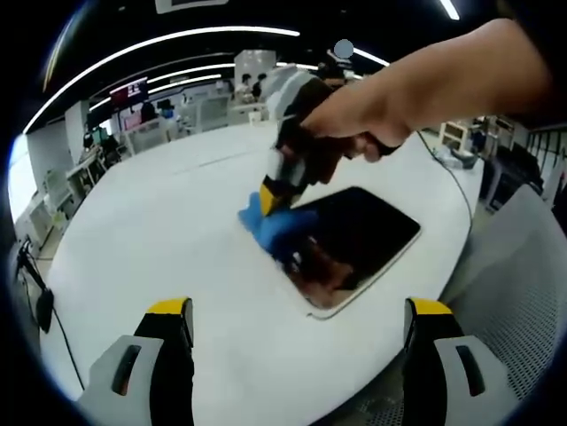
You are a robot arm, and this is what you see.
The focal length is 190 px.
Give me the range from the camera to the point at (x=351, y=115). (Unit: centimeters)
~12.8 cm
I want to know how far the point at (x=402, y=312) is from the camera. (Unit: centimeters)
~15.8 cm
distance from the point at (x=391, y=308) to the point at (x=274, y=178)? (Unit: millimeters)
~189 mm
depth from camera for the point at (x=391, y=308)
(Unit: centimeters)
~16.4 cm
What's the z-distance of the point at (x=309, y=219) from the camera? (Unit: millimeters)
~242 mm
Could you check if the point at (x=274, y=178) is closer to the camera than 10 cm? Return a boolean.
false
